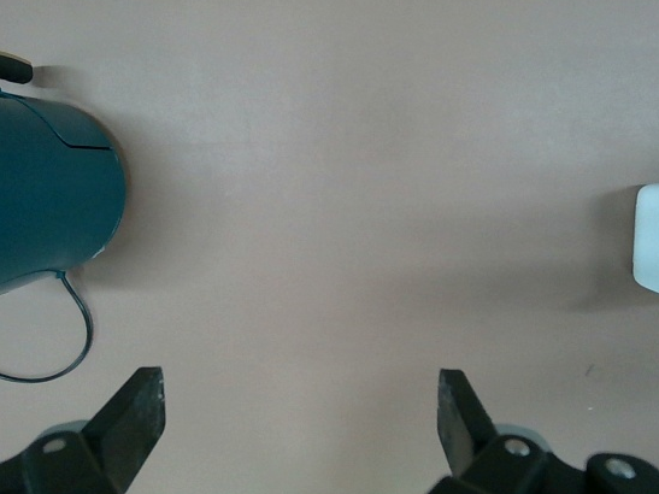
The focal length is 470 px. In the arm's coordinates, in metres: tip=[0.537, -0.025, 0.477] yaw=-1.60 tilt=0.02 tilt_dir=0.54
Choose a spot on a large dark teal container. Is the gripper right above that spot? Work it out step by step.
Large dark teal container: at (33, 182)
Going straight down, the gripper lands at: (327, 244)
Error right in the picture ≈ -0.271 m
Error up in the picture ≈ 0.087 m
Picture right, in the arm's axes = (cos(yaw), sin(yaw)) = (cos(-1.60), sin(-1.60)) = (-0.029, -1.000)
Picture up, in the arm's axes = (-sin(yaw), cos(yaw)) = (1.000, -0.029)
Move = error right · picture right + error up · picture up = -0.271 · (-0.029, -1.000) + 0.087 · (1.000, -0.029) = (0.095, 0.268) m
New position = tip + move = (0.537, -0.025) + (0.095, 0.268) = (0.632, 0.243) m
Distance to move = √(0.095² + 0.268²) = 0.284 m
Lined up (within 0.02 m)? 0.284 ≥ 0.02, so no
